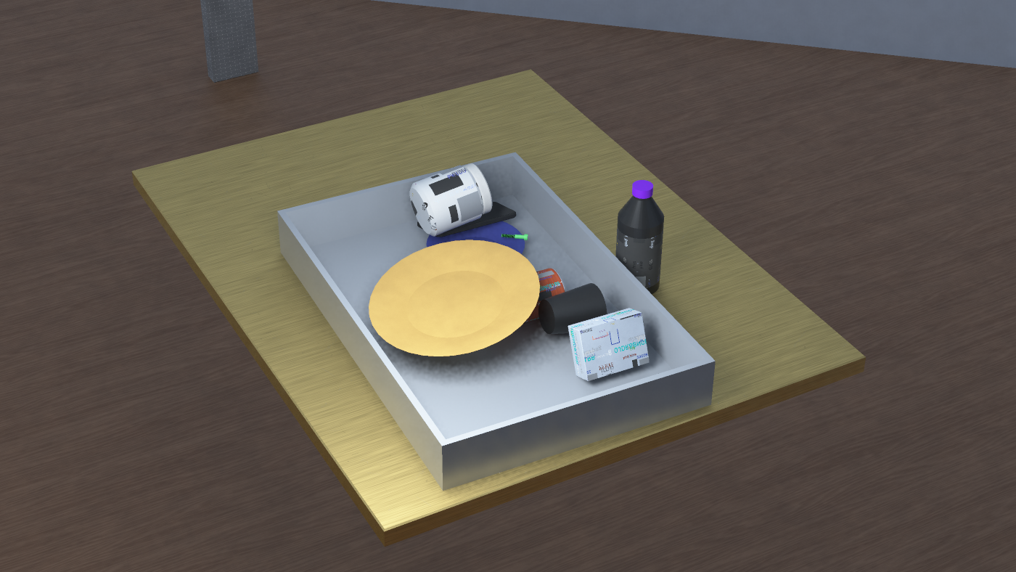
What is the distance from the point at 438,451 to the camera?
7.132ft

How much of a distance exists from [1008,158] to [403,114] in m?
2.120

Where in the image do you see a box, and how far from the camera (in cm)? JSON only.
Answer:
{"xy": [608, 344], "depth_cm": 236.2}

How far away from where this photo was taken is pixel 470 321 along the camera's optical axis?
94.06 inches

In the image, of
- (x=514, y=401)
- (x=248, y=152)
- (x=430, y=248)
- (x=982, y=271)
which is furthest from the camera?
(x=982, y=271)

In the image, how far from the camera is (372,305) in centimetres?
242.4

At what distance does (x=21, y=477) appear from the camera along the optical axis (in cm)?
345.9

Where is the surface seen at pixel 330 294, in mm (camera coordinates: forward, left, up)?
(2444, 251, -12)

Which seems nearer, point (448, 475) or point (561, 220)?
point (448, 475)

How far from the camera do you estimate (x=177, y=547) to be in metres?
3.300

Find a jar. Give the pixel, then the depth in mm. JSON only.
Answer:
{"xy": [451, 199], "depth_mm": 2549}

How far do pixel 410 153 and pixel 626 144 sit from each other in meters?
1.737

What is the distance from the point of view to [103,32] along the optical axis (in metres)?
5.049

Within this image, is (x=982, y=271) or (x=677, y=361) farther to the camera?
(x=982, y=271)

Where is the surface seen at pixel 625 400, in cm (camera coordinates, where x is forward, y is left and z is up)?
(226.4, -15.5, -15.0)

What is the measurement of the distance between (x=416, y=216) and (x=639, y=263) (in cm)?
35.0

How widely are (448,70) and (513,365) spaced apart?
257.2cm

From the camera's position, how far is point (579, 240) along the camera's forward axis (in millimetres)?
2580

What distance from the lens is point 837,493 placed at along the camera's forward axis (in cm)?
344.0
